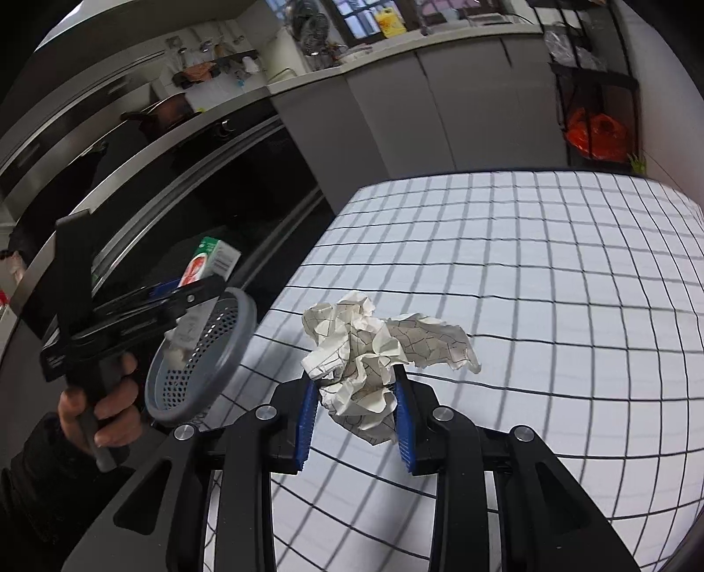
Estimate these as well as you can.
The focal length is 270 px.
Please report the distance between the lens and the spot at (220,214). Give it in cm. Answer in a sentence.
I'd say 60.3 cm.
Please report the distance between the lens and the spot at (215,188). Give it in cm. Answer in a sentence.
I'd say 58.1 cm.
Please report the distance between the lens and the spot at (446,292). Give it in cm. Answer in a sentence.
I'd say 27.7 cm.
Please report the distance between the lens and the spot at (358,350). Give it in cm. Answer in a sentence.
I'd say 11.6 cm.
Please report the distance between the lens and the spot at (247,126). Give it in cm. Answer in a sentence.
I'd say 61.6 cm.
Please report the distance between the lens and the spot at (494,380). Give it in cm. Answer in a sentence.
I'd say 19.1 cm.
